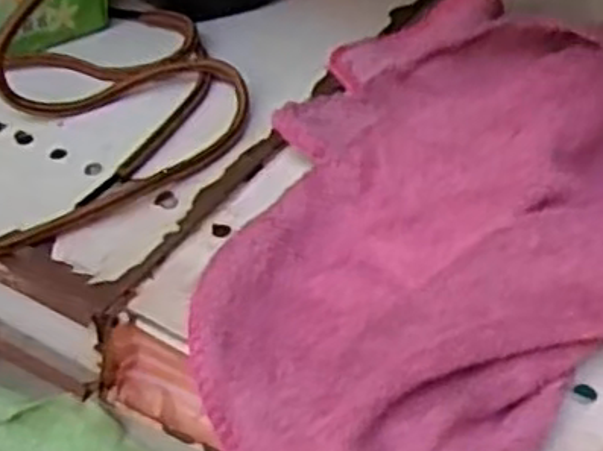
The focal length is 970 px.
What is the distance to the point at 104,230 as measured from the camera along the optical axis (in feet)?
0.967

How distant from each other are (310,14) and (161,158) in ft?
0.355

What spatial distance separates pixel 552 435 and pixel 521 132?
89 millimetres

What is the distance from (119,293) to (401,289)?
0.080m

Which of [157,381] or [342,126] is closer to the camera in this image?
[157,381]

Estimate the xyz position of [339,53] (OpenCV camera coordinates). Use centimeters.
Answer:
(1.4, -6.4, 36.0)

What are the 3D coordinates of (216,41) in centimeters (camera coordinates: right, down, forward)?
(-3.3, -7.1, 37.2)

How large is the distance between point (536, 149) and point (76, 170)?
148 mm

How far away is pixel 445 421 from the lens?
0.225 meters

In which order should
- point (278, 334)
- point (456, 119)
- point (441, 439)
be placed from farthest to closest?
point (456, 119)
point (278, 334)
point (441, 439)

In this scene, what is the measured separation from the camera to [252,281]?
0.264 meters

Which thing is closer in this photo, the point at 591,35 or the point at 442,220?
the point at 442,220

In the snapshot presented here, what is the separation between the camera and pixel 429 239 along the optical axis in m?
0.270

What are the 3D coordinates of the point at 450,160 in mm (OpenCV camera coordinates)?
(43, -19, 284)

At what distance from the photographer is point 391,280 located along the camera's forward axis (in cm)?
26.5

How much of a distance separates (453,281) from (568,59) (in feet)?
0.317

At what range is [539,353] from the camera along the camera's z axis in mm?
234

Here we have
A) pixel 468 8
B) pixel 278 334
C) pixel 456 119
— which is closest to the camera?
pixel 278 334

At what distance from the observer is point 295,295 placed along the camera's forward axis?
0.265m

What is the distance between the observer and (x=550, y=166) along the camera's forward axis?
0.893 ft

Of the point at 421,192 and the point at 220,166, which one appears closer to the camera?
the point at 421,192

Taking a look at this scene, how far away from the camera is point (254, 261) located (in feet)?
0.873

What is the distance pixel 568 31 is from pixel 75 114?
0.173 metres
